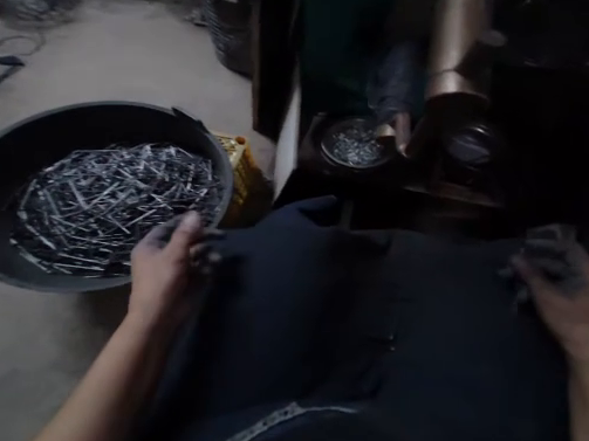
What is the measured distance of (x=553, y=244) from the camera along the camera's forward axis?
367mm

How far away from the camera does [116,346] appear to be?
0.35 meters

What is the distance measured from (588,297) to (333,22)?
574 mm

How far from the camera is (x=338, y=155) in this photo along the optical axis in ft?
2.68

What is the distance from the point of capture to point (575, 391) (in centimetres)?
34.2

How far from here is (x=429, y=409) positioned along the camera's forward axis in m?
0.43

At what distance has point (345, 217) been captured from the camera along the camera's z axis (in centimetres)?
91.9

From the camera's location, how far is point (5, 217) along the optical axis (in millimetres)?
781

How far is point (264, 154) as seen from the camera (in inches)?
42.11

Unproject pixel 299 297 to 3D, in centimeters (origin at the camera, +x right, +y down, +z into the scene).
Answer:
(0.8, 11.7, 45.4)

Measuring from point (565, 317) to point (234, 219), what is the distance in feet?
2.65

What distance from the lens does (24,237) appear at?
0.78m

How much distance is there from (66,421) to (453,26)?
47.2 centimetres

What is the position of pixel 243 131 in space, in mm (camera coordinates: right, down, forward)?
(-153, -362, 1109)

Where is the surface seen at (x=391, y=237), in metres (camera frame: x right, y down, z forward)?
(0.131, 0.029, 0.487)
